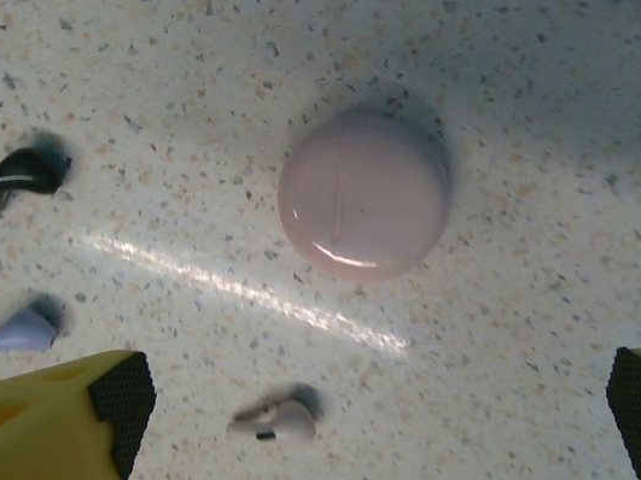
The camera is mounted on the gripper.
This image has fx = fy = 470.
Is the closed pink case at pixel x=365, y=197 less broad than 12 centimetres? Write 1 for yes and 0 for no. Answer: 1
Using the wrist camera's axes, express the position of the pale pink earbud at pixel x=275, y=423 relative to the closed pink case at pixel x=365, y=197 as left/right, up/down and forward/back distances. Answer: 3.1 centimetres to the left, 7.8 centimetres down, 2.4 centimetres forward
